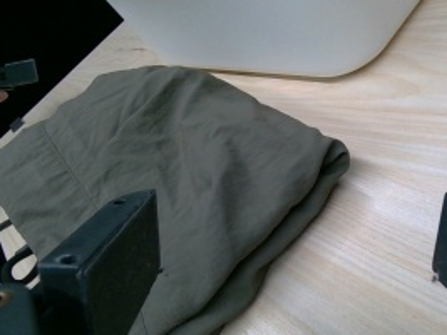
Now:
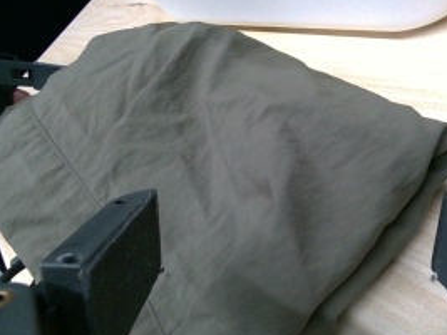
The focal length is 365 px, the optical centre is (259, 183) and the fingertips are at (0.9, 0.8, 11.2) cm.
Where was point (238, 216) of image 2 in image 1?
[194, 207]
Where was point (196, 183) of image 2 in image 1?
[167, 185]
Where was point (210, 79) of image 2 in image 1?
[184, 109]
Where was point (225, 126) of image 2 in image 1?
[190, 143]
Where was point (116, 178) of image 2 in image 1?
[106, 181]
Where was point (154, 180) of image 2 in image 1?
[135, 182]
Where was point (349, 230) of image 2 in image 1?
[262, 209]
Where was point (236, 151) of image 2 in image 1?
[195, 159]
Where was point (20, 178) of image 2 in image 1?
[31, 181]
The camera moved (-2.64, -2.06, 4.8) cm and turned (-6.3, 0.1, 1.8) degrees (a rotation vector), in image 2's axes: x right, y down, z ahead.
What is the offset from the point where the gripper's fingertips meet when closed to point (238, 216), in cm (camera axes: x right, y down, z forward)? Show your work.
In image 1: (194, 207)
Lens distortion: small
With the camera's turn undone = (194, 207) rotated by (6.3, -0.1, -1.8) degrees = (194, 169)
Parallax in y = 169 - 216 = -47 px
Pixels from centre = 169 - 183 = -14 px
Depth = (focal length * move down - pixels from centre * move ahead) / parallax = (365 * (-2.06) - (-14) * 4.8) / (-47) = (-751.9 - (-67.2)) / (-47) = -684.7 / (-47) = 14.6 cm
Right of the camera = (x - centre x) * depth / focal length = (238 - 259) * 14.6 / 365 = -0.8 cm
Down from the camera = (y - centre y) * depth / focal length = (216 - 183) * 14.6 / 365 = 1.3 cm
Offset = (right, down, depth) - fingertips = (-0.8, 1.3, 14.6) - (0.9, 0.8, 11.2) = (-1.7, 0.5, 3.4) cm
Between the fingers? no
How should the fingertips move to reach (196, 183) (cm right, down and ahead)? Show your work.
In image 1: (167, 185)
Lens distortion: small
With the camera's turn undone = (167, 185) rotated by (6.3, -0.1, -1.8) degrees = (165, 148)
Parallax in y = 148 - 183 = -35 px
Pixels from centre = 148 - 183 = -35 px
Depth = (focal length * move down - pixels from centre * move ahead) / parallax = (365 * (-2.06) - (-35) * 4.8) / (-35) = (-751.9 - (-168)) / (-35) = -583.9 / (-35) = 16.7 cm
Right of the camera = (x - centre x) * depth / focal length = (196 - 259) * 16.7 / 365 = -2.9 cm
Down from the camera = (y - centre y) * depth / focal length = (183 - 183) * 16.7 / 365 = 0.0 cm
Offset = (right, down, depth) - fingertips = (-2.9, 0.0, 16.7) - (0.9, 0.8, 11.2) = (-3.8, -0.8, 5.5) cm
Between the fingers? no
